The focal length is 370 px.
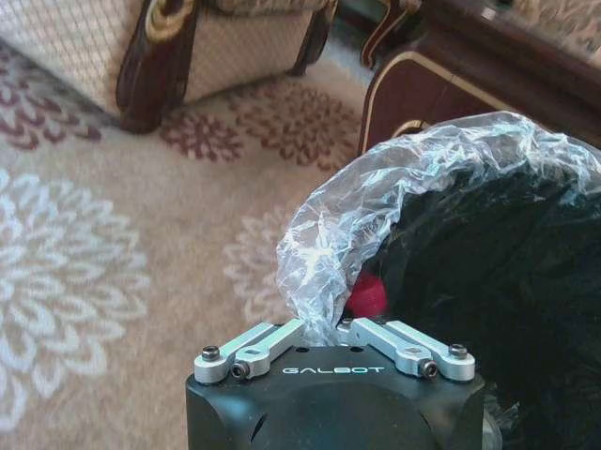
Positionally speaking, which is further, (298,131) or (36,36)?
(298,131)

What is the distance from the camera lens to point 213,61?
0.941 m

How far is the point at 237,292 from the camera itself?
66.0 cm

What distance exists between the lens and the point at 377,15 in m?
2.472

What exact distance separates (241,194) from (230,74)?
1.380 ft

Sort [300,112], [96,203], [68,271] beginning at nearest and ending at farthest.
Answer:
[68,271] → [96,203] → [300,112]

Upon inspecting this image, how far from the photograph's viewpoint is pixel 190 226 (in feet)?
2.392

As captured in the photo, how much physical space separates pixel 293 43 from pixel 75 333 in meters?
1.137

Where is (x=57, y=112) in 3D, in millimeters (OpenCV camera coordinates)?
(-540, -259, 812)

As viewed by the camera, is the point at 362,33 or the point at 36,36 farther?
the point at 362,33

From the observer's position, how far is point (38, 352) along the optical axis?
478mm

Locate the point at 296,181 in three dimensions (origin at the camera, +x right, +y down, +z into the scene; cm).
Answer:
(-1.4, -12.7, 97.4)

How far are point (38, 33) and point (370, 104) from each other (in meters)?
0.687

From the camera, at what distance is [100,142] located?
2.626ft

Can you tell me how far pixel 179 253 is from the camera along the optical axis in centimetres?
67.2

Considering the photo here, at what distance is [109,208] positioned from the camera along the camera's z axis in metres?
0.684

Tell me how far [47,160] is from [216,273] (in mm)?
401

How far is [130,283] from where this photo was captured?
0.595 m

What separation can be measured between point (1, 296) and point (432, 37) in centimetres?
75.7

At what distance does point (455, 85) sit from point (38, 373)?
2.449 feet

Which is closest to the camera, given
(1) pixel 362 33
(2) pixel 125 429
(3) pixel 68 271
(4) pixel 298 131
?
(2) pixel 125 429

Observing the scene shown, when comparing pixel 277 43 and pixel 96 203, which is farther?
pixel 277 43

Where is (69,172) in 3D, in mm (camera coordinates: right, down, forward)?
(-448, -112, 710)
